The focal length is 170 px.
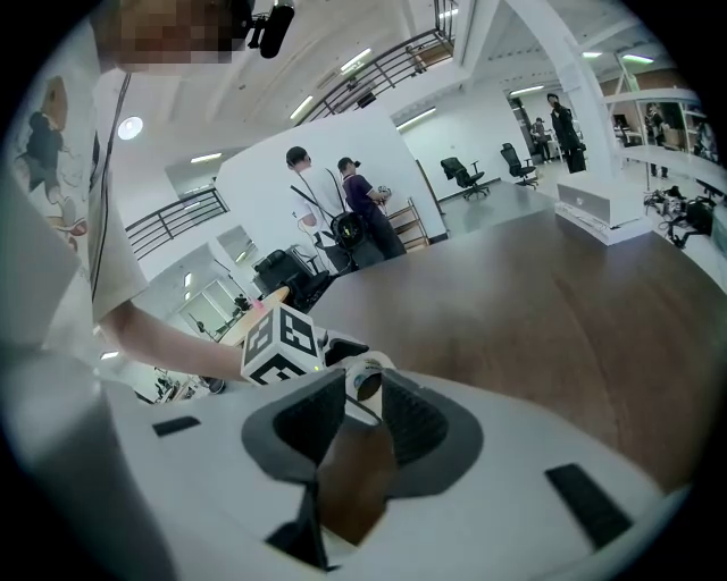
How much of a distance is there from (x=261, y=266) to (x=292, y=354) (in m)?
3.18

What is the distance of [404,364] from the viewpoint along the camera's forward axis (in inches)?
11.71

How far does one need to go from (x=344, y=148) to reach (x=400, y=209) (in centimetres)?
129.4

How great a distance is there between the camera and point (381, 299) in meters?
0.53

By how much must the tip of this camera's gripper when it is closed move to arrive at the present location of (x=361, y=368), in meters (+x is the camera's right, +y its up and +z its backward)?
(0.005, -0.090, -0.182)

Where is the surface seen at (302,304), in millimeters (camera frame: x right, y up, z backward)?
(-1197, -332, -3289)

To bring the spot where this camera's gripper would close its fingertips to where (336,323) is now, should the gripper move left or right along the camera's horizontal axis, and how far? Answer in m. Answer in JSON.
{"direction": "left", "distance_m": 0.079}

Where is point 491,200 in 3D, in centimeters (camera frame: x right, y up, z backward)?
(288.5, 197.8, -309.0)

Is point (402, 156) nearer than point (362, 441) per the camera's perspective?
No

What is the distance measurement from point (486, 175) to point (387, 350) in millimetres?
5552

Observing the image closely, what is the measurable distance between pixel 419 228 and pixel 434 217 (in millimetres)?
310

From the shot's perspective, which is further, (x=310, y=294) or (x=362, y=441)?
(x=310, y=294)

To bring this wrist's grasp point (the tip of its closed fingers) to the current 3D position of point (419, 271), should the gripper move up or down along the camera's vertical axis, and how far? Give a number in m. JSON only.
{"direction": "up", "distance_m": 0.106}

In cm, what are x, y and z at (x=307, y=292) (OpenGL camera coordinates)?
(-97.4, -7.4, -291.2)

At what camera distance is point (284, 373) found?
158mm

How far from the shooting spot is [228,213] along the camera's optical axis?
3602 mm

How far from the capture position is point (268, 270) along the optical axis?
276.4 cm

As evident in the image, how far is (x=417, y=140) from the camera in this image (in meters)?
3.57

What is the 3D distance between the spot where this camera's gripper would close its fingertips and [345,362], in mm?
209

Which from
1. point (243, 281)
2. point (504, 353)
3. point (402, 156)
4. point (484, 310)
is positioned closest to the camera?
point (504, 353)

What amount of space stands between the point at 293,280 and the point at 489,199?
14.895 ft

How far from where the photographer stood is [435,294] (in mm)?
413

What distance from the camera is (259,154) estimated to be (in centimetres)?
253.5

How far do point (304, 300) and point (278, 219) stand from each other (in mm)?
1776

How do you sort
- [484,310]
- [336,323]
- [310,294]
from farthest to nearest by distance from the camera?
1. [310,294]
2. [336,323]
3. [484,310]

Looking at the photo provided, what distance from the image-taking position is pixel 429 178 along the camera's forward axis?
4030 millimetres

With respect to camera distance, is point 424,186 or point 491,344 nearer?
point 491,344
